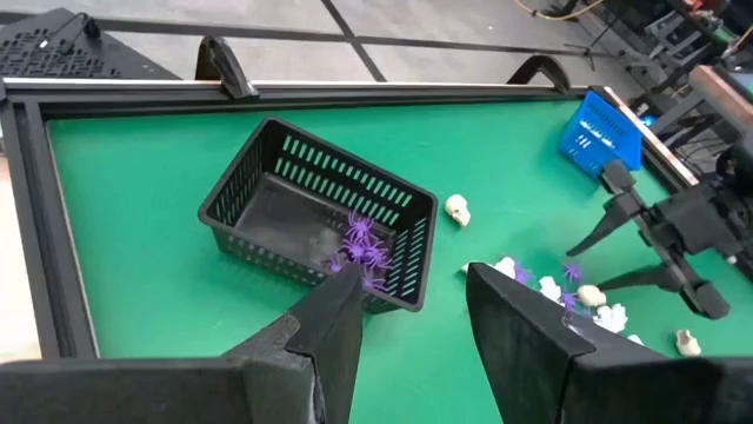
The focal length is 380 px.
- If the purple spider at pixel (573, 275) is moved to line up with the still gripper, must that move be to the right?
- nope
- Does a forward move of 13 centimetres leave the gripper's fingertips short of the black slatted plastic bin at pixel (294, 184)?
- yep
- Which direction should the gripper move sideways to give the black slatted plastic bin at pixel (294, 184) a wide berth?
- right
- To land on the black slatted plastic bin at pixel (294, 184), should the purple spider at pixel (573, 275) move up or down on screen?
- up
